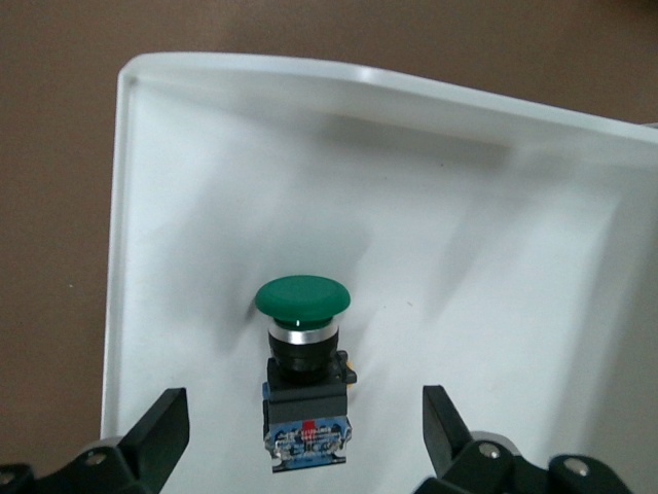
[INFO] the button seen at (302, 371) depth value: 16.2 centimetres
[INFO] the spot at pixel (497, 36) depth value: 25.3 centimetres
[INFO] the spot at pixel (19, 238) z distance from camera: 22.2 centimetres
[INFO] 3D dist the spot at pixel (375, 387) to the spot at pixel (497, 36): 22.9 centimetres
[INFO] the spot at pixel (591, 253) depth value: 20.9 centimetres
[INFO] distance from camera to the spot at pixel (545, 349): 21.8 centimetres
